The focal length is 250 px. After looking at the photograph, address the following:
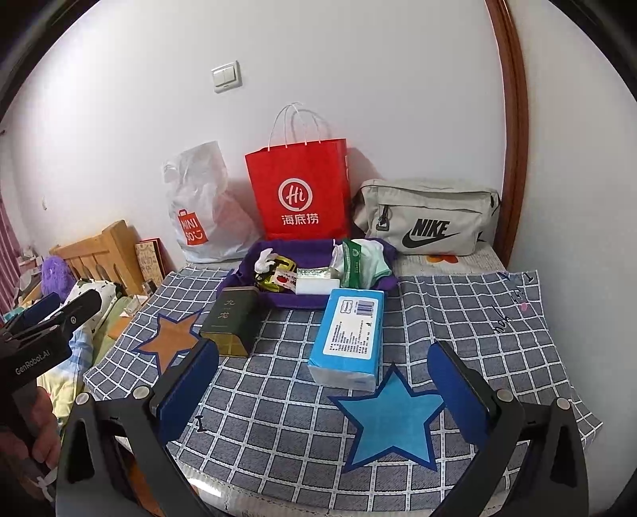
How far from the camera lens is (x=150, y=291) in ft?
2.580

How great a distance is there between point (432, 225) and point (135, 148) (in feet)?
3.364

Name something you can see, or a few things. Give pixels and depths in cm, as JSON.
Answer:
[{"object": "green-and-white pouch", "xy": [354, 264], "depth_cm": 47.9}, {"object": "purple tray", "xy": [311, 254], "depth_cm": 61.8}, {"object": "grey Nike pouch", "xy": [428, 216], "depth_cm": 52.3}, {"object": "blue tissue pack", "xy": [350, 338], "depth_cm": 32.5}]

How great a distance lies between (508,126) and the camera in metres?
0.447

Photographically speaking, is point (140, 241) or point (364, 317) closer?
point (364, 317)

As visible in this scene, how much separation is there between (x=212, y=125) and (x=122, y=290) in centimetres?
96.0

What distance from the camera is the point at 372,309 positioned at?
14.34 inches

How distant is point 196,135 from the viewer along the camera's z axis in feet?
1.987

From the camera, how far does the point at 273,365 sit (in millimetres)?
366

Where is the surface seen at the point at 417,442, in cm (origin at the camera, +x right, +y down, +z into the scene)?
(11.5, 21.1, 23.1)

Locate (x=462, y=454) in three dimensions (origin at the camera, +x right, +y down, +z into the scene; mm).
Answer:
(169, 226, 200)

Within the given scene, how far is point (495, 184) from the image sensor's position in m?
0.570

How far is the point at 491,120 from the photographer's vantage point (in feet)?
1.525

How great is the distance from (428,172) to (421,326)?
440mm

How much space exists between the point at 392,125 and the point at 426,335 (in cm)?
51.4

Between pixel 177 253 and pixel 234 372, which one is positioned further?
pixel 177 253

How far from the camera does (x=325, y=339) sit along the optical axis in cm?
33.2

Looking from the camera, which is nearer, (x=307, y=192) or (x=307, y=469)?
(x=307, y=469)
